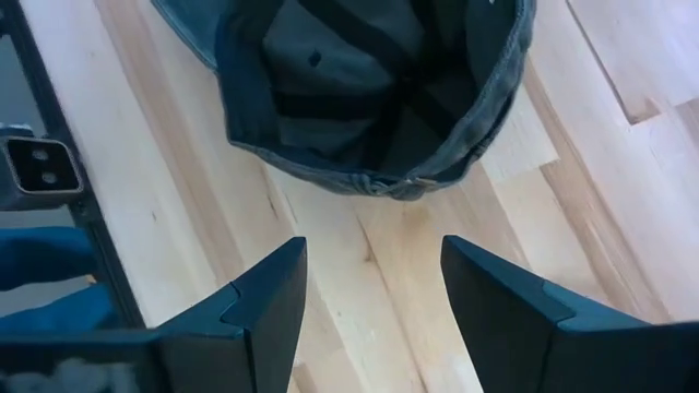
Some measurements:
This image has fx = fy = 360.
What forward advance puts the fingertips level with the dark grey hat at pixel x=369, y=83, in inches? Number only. 5.8
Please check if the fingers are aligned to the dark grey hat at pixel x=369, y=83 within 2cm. no
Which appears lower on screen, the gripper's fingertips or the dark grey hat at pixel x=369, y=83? the gripper's fingertips
